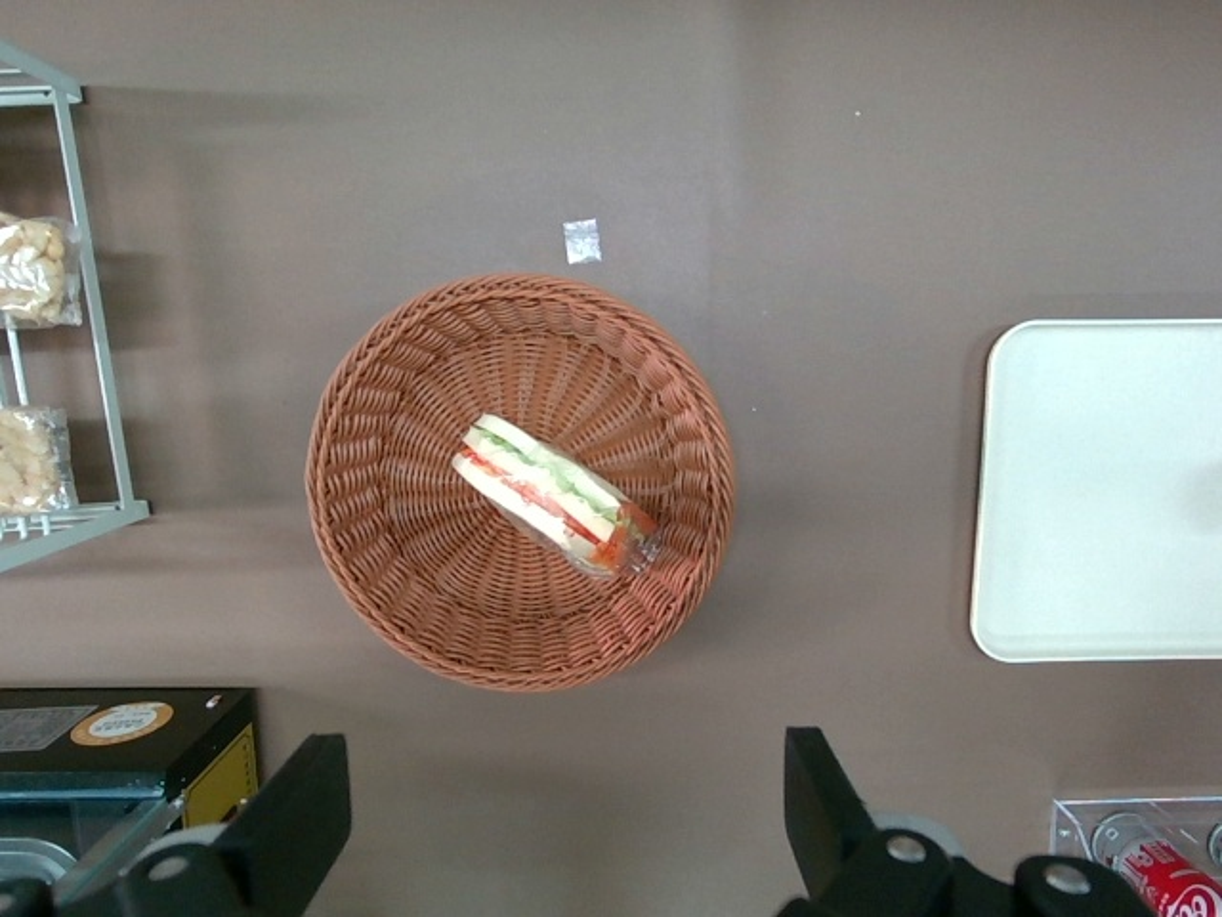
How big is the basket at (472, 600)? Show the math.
Physical size ≈ 29.5 cm
Edges: (306, 483), (732, 483)
Size in the image = 732 − 306 = 426 px
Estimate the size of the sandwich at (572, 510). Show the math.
Physical size ≈ 16.4 cm
Edges: (465, 434), (644, 561)
Size in the image = √((644 − 465)² + (561 − 434)²) = 219 px
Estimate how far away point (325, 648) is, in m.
0.590
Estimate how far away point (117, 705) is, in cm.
56.2
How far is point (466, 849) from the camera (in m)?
0.617
